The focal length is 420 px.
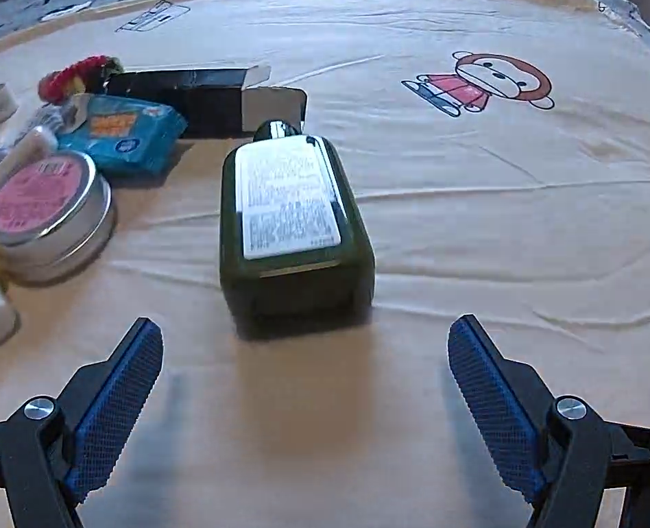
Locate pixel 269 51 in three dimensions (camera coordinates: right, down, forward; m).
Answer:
(-0.043, -0.166, 0.300)

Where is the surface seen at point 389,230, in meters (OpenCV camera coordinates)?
(0.027, -0.014, 0.176)

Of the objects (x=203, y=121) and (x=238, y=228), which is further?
(x=203, y=121)

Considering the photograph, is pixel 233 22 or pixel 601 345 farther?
pixel 233 22

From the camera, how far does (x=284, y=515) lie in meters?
0.10

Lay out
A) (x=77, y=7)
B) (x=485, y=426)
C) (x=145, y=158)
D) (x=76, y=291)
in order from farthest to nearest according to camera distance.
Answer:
(x=77, y=7)
(x=145, y=158)
(x=76, y=291)
(x=485, y=426)

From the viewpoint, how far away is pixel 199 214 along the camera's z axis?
7.29 inches

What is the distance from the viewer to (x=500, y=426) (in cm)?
8.2

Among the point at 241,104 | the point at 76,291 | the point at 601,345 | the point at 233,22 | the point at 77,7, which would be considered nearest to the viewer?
the point at 601,345

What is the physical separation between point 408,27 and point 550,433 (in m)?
0.36

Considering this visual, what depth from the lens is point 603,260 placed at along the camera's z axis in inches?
6.30

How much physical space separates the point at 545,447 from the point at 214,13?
0.45 m

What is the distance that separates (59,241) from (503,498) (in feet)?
0.62

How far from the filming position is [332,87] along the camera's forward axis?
10.24 inches

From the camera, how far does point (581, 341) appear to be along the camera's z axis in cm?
13.6

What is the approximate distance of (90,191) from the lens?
164 millimetres

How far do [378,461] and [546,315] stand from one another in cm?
8.3

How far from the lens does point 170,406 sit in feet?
0.42

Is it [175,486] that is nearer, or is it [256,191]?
[175,486]

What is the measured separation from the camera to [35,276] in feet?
0.51

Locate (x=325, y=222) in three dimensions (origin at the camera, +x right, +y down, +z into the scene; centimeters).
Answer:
(0.0, -1.3, 13.5)

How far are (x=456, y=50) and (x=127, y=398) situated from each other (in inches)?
13.16

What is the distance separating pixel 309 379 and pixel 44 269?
0.12 meters
